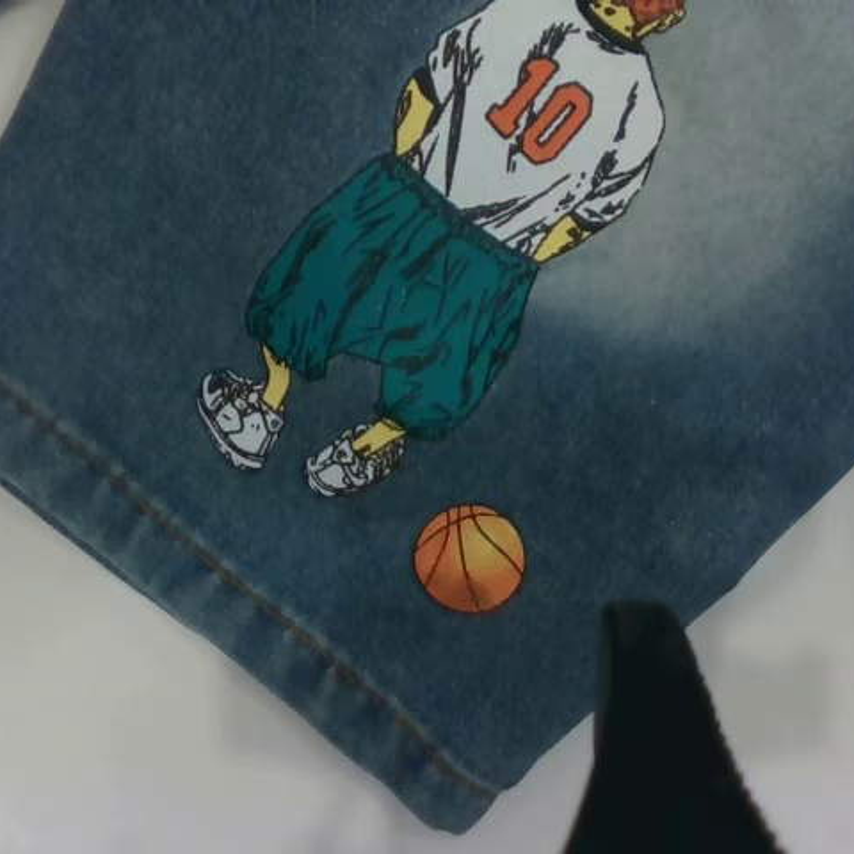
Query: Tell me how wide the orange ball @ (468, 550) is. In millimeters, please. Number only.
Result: 28
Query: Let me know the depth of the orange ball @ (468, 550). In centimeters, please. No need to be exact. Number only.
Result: 28
